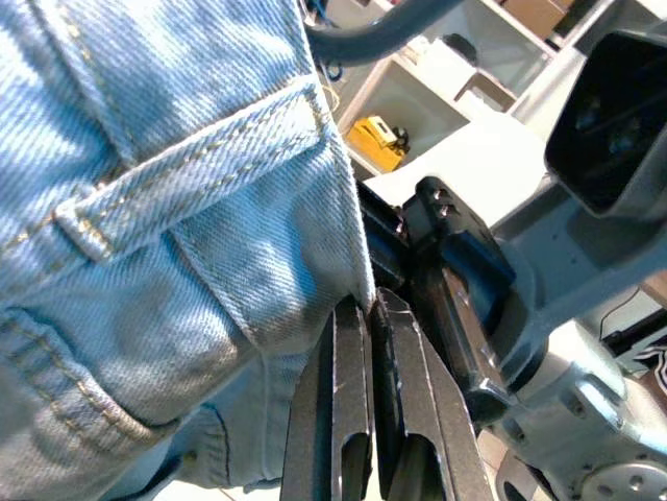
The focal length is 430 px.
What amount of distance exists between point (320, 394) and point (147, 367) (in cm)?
4.6

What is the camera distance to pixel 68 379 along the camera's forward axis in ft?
0.29

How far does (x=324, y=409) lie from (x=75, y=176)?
60mm

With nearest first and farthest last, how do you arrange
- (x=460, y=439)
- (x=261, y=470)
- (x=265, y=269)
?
(x=460, y=439)
(x=265, y=269)
(x=261, y=470)

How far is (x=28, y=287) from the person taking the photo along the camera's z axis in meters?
0.08

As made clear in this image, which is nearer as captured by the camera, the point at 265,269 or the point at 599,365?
the point at 265,269

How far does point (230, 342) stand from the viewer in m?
0.10

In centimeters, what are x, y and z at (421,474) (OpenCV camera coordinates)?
(1.3, 3.5, 6.5)

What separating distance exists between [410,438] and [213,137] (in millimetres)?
64

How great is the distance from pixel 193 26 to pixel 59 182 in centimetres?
3.7

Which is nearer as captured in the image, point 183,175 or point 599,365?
point 183,175

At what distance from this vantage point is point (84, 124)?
0.236 feet

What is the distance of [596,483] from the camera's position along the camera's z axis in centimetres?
18.8

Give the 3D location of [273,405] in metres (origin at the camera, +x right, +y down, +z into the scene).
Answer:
(-0.018, 0.046, 0.124)

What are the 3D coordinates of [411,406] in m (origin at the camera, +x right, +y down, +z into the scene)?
(0.013, 0.026, 0.069)

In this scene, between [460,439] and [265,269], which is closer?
[460,439]

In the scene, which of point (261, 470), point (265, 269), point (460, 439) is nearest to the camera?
point (460, 439)

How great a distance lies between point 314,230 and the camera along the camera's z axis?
0.09 m

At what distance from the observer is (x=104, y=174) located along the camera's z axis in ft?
0.25

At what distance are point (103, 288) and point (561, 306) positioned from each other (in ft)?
0.41

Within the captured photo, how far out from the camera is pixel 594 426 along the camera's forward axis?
17.1cm

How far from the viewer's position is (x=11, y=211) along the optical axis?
0.238 feet
